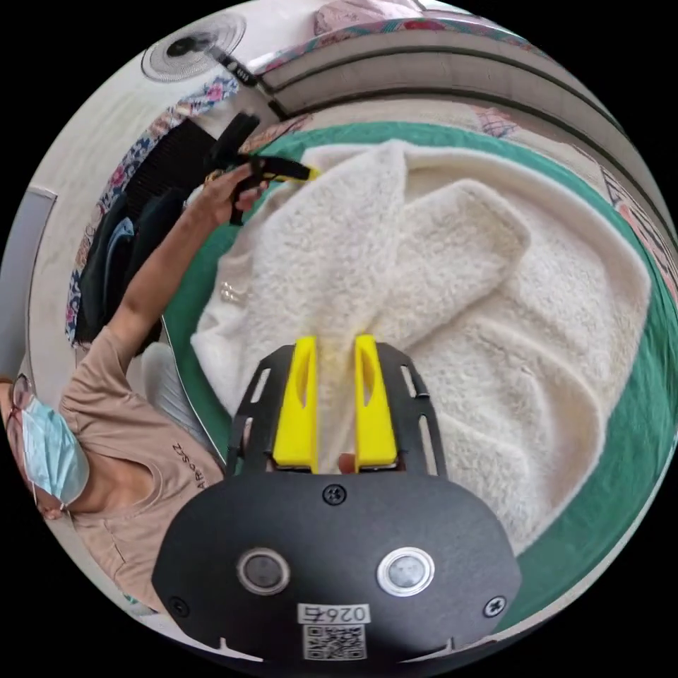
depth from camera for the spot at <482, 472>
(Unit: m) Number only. 0.135
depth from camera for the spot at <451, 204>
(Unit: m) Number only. 0.189
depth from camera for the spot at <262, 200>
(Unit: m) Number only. 0.413
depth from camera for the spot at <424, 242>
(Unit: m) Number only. 0.202
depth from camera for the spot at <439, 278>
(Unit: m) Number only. 0.190
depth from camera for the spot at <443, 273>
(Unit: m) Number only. 0.188
